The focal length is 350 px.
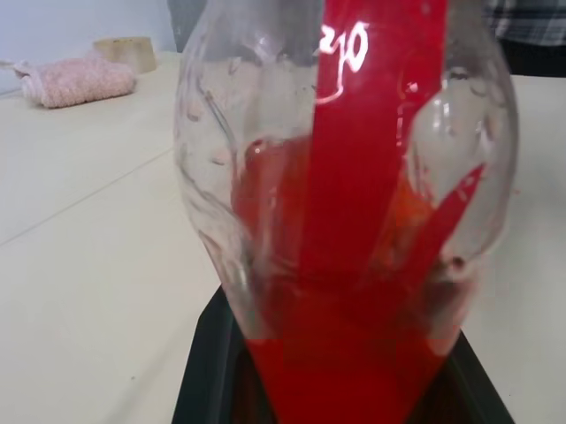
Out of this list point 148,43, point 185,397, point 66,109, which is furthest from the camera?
point 148,43

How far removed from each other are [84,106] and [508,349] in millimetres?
503

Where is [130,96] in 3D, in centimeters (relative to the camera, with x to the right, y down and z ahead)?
(-21.5, -16.4, 48.0)

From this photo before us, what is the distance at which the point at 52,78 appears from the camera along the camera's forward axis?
0.44 metres

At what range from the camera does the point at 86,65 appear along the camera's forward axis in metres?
0.48

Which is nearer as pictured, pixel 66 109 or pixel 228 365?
pixel 228 365

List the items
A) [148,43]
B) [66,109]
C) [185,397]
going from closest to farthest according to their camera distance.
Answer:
[185,397] → [66,109] → [148,43]

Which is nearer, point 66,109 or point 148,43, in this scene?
point 66,109

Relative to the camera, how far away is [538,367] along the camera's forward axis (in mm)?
132

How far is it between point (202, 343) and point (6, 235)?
0.23 meters

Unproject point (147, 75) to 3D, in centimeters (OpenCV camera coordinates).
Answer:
(-23.4, -23.6, 58.7)

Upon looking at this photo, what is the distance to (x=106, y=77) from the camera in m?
0.47

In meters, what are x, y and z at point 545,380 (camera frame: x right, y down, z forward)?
(0.098, 0.063, 0.129)

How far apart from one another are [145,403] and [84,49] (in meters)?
0.66

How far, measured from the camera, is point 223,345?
0.06m

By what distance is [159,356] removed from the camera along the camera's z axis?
5.69 inches

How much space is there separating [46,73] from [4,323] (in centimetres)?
41.3

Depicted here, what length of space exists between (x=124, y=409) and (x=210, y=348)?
0.09m

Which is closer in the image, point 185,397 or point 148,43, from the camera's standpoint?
point 185,397

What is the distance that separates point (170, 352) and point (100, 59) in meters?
0.51

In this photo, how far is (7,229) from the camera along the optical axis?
0.23 meters

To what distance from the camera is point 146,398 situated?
130mm

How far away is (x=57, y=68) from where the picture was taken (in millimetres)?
463
